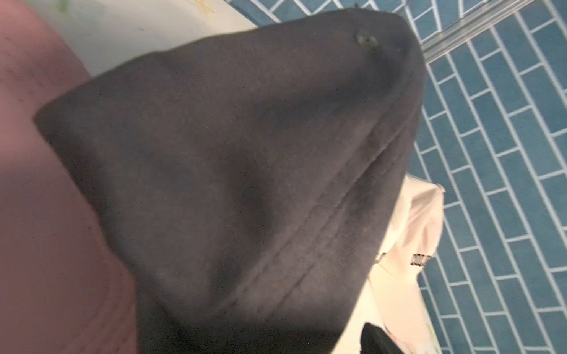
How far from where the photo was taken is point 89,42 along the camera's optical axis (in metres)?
0.163

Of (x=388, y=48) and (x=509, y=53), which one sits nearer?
(x=388, y=48)

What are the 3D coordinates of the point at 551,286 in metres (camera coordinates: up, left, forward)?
(-0.189, -0.495, 0.468)

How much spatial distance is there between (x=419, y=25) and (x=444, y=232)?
0.417 meters

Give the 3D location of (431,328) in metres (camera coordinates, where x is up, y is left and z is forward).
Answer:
(-0.297, -0.310, 0.528)

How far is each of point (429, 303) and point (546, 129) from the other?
0.404 m

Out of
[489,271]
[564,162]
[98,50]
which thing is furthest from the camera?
[489,271]

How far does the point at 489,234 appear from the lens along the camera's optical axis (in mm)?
526

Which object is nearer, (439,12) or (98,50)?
(98,50)

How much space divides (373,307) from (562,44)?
0.572m

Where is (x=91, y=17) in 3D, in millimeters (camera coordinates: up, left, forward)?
(97, 125, 170)

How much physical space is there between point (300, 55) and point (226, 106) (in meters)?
0.031

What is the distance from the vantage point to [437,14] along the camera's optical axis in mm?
519

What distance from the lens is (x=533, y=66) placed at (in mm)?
503

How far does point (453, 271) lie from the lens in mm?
560

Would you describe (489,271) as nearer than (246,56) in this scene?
No

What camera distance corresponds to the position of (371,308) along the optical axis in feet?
1.061

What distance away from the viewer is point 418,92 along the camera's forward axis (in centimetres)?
8.5

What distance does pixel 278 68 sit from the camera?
0.276ft

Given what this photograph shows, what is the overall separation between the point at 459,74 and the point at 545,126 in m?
0.183

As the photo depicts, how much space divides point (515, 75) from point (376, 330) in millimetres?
651

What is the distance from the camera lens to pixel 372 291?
340 mm

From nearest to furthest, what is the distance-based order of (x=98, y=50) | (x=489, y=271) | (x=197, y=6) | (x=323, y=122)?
(x=323, y=122), (x=98, y=50), (x=197, y=6), (x=489, y=271)
